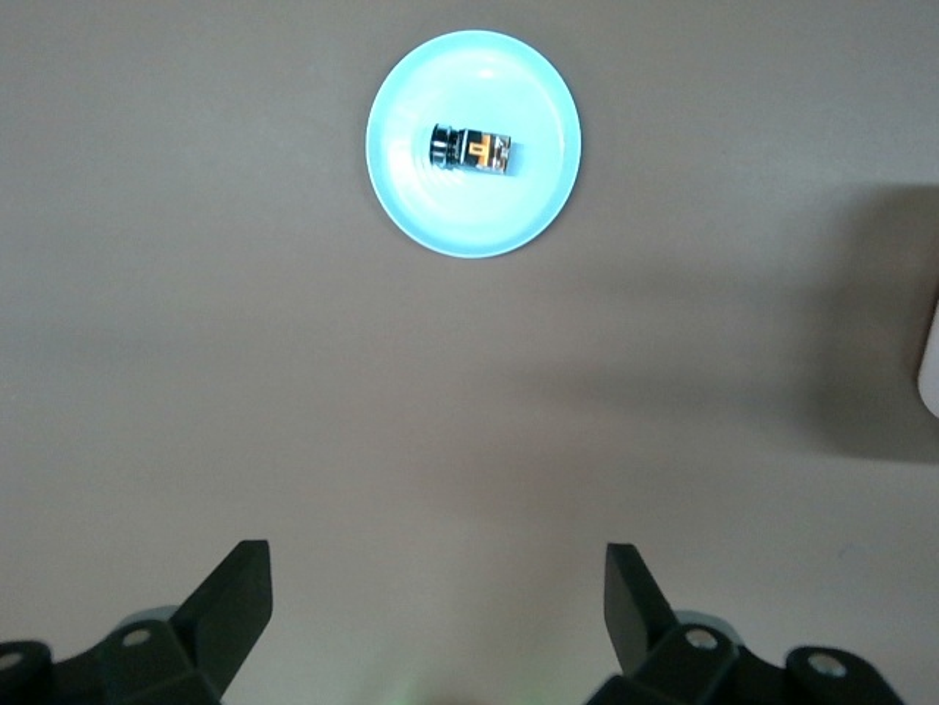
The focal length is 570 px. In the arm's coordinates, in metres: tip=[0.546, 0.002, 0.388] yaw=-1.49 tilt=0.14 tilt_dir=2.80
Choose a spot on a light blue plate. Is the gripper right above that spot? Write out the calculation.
Light blue plate: pixel (484, 81)
Where the gripper would land: (487, 335)
Error right in the picture ≈ 0.002 m
Error up in the picture ≈ 0.224 m
Picture right, in the arm's axes = (cos(yaw), sin(yaw)) = (cos(-1.49), sin(-1.49)) = (0.081, -0.997)
Picture up, in the arm's axes = (-sin(yaw), cos(yaw)) = (0.997, 0.081)
Move = error right × picture right + error up × picture up = 0.002 × (0.081, -0.997) + 0.224 × (0.997, 0.081) = (0.223, 0.016) m
New position = tip + move = (0.546, 0.002) + (0.223, 0.016) = (0.769, 0.018) m
Distance to move = √(0.223² + 0.016²) = 0.224 m
Lined up (within 0.02 m)? 0.224 ≥ 0.02, so no
